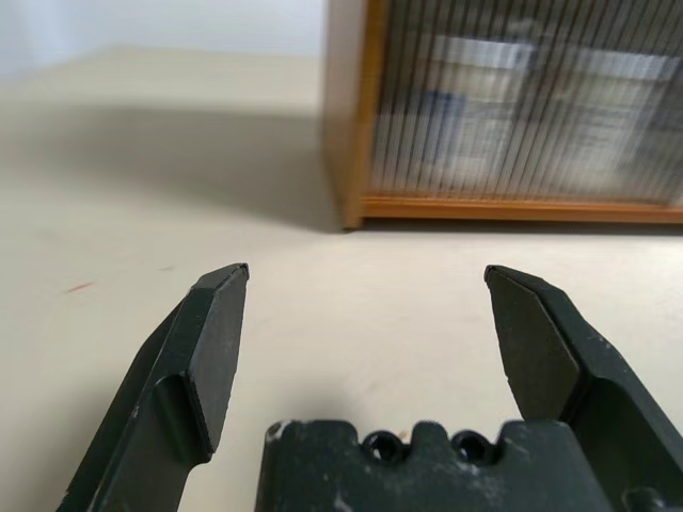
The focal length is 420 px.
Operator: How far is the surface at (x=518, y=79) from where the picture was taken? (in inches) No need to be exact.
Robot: Close to 8 in.
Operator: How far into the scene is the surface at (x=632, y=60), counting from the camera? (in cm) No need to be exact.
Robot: The depth is 20 cm.
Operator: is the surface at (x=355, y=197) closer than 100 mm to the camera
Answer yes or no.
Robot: no
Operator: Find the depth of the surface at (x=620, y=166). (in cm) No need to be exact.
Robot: It's roughly 24 cm from the lens.
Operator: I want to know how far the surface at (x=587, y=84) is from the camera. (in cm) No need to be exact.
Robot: About 21 cm from the camera.
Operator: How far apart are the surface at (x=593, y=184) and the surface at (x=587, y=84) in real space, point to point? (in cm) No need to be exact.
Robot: The distance is about 6 cm.
